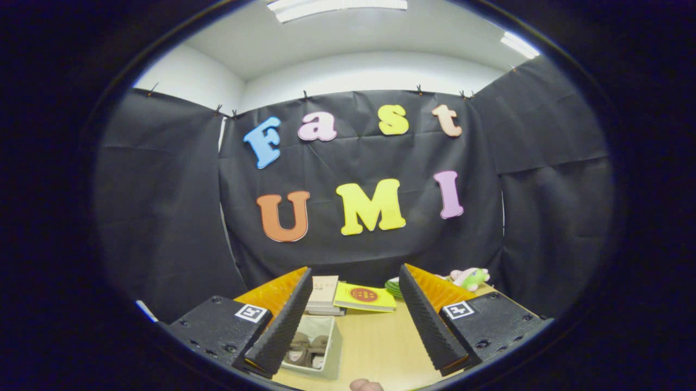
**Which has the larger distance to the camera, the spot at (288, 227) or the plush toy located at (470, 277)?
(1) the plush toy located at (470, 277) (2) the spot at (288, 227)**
2

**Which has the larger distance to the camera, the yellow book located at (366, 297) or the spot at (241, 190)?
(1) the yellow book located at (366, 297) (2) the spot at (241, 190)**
2

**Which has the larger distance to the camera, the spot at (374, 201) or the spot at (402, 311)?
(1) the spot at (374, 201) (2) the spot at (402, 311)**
1

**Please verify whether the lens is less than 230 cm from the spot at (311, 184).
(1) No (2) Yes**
2

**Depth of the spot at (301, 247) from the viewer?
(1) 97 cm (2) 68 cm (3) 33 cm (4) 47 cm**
1

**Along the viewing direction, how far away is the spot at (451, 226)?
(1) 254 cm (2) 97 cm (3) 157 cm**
2

